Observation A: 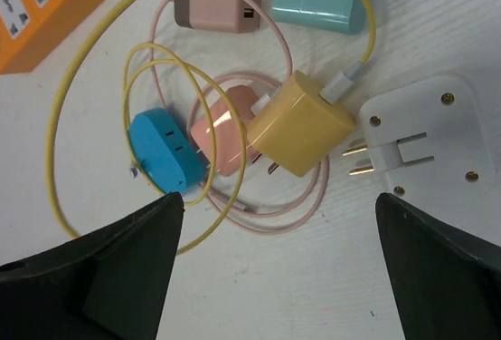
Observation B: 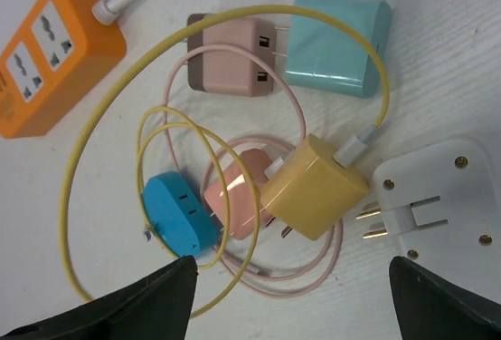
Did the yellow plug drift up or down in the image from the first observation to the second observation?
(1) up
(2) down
2

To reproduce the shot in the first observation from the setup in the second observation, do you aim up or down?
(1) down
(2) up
1

